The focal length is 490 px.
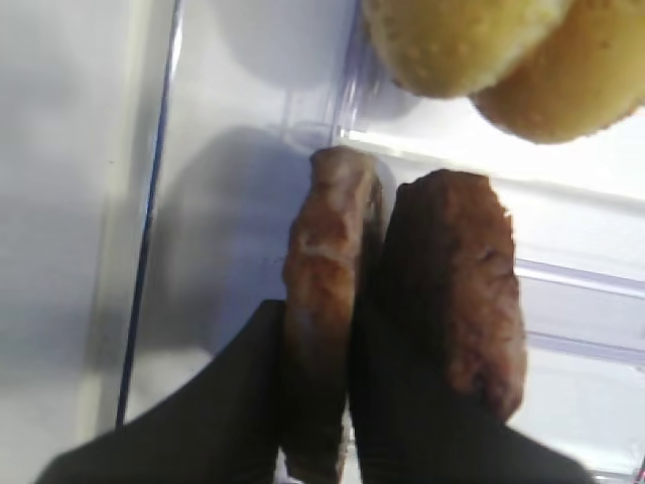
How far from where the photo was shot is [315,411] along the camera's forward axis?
9.9 centimetres

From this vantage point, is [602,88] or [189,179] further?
[189,179]

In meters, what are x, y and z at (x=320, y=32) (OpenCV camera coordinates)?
(-0.001, -0.066, 0.168)

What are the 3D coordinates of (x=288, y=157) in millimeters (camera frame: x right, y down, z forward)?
(-13, -25, 177)

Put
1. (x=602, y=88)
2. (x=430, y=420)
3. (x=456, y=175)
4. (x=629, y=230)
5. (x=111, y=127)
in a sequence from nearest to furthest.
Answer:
(x=430, y=420) → (x=602, y=88) → (x=456, y=175) → (x=111, y=127) → (x=629, y=230)

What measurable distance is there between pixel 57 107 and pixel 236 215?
6.9cm

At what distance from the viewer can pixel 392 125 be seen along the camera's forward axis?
0.581ft

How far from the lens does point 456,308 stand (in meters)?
0.100

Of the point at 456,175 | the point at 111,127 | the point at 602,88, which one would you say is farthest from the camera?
the point at 111,127

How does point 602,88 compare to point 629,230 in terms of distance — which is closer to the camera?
point 602,88

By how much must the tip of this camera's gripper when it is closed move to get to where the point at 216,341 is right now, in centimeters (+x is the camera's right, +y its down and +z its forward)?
(-4.2, 1.9, 6.9)

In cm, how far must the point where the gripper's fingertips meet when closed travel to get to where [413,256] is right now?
3.0

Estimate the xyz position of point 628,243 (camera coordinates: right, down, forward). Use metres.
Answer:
(0.118, 0.007, 0.194)

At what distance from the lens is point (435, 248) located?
114 millimetres

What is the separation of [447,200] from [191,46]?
4.13 inches

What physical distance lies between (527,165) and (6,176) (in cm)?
18.5

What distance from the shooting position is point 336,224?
0.104m

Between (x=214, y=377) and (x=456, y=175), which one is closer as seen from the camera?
(x=214, y=377)

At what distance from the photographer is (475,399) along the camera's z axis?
0.318ft

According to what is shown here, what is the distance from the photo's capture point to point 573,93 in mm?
99

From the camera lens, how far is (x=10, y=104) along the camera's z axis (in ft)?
0.541

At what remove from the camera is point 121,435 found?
0.206 feet

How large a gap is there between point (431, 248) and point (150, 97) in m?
0.110

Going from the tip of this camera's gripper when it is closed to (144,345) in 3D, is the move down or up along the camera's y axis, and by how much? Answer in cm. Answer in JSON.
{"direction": "down", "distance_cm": 2.0}

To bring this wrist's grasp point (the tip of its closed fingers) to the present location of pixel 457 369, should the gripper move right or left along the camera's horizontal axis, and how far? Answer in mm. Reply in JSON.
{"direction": "right", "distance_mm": 27}

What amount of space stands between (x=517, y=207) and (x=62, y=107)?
0.165 metres

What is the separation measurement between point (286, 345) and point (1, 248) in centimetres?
13.3
